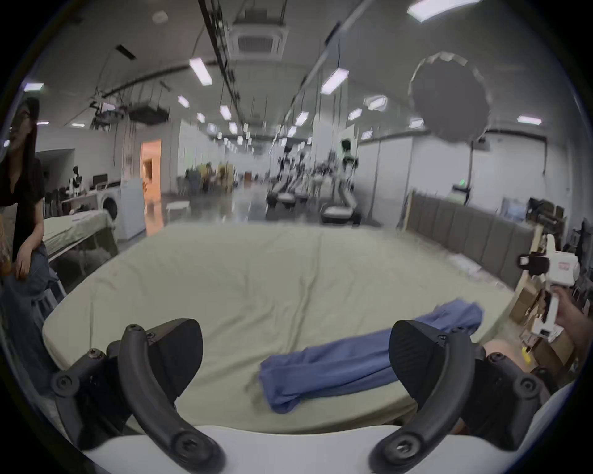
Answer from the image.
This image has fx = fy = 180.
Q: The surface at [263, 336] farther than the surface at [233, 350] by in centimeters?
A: The surface at [263, 336] sits 4.8 centimeters further back.
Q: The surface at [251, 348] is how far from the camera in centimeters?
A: I'd say 30.8 centimeters.
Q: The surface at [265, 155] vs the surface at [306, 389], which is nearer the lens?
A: The surface at [306, 389] sits closer.
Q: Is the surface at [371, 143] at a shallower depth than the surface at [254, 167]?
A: yes
